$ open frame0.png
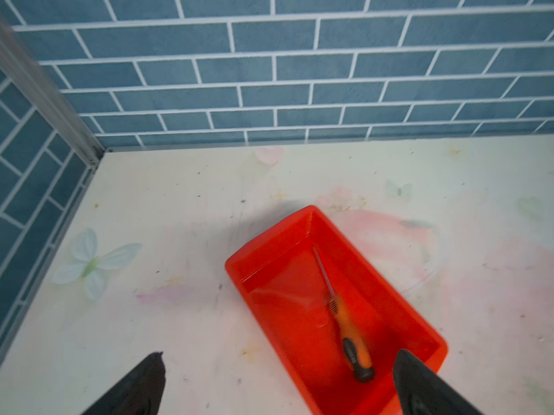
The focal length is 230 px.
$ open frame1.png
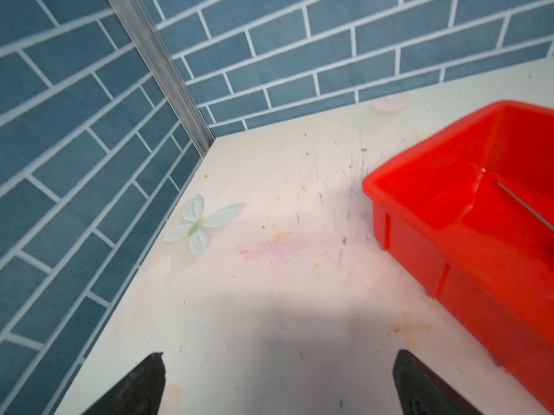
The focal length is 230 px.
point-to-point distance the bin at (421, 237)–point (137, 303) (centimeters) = 27.8
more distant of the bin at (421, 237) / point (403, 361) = bin at (421, 237)
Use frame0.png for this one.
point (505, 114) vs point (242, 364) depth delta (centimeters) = 20.9
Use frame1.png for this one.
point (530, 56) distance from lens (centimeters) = 33.1
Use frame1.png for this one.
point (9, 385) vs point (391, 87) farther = point (391, 87)
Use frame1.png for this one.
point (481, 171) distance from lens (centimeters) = 21.3
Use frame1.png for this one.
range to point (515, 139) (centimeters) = 18.5
